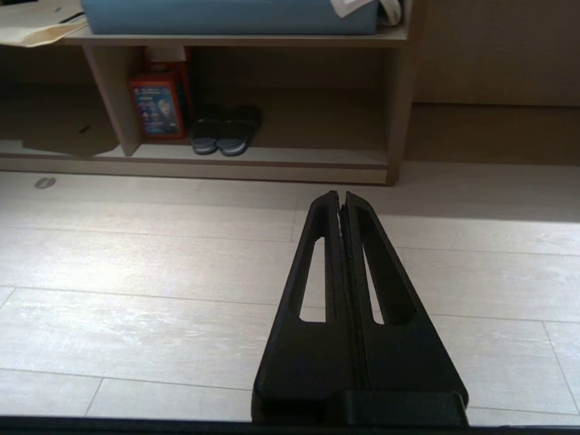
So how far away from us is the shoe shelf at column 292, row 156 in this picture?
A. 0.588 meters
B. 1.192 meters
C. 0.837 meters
B.
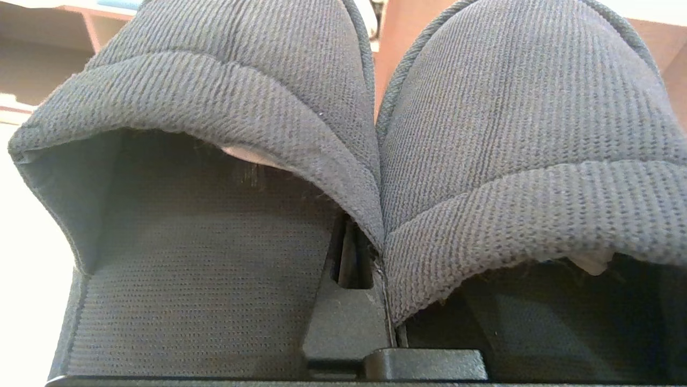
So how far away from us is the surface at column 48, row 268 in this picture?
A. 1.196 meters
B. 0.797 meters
B.
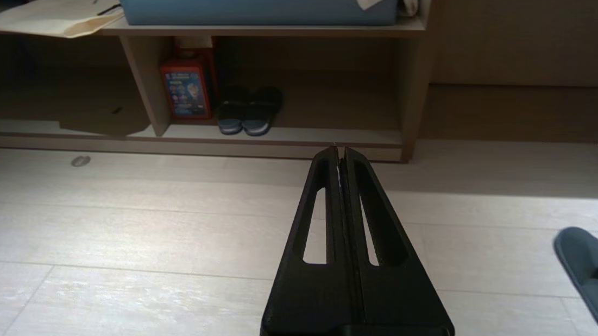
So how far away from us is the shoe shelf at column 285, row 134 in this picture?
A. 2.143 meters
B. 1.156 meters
B.
